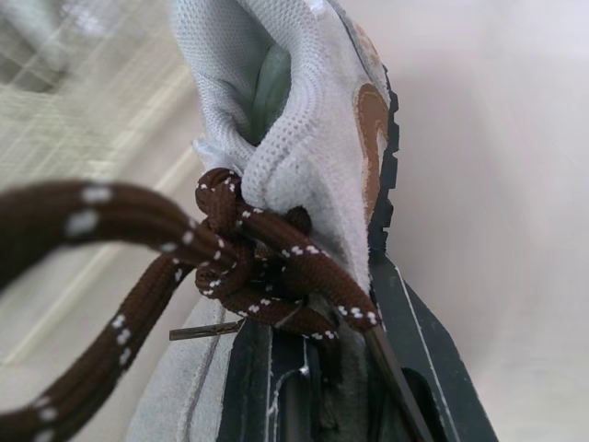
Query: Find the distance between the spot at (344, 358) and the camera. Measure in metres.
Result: 0.065
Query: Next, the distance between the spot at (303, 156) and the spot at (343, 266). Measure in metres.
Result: 0.022
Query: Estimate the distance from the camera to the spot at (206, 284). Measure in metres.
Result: 0.066
